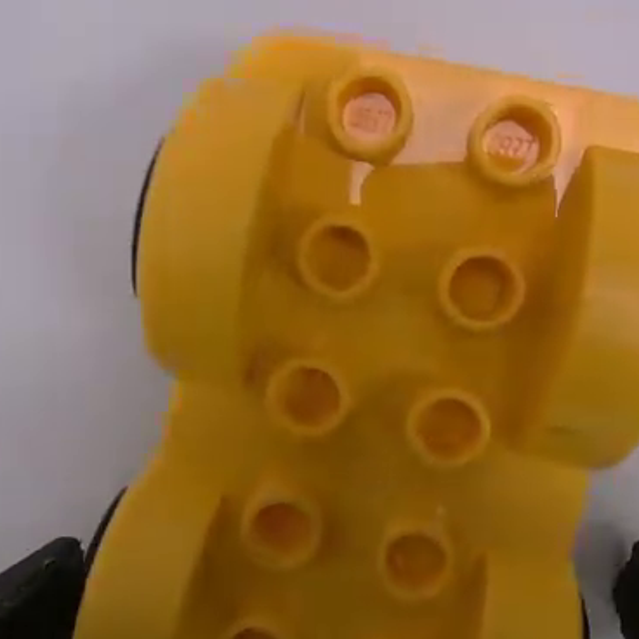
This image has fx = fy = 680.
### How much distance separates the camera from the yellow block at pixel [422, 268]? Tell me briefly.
7.4 cm, roughly.

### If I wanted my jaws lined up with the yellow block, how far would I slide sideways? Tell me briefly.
Estimate: 0.7 cm to the right.

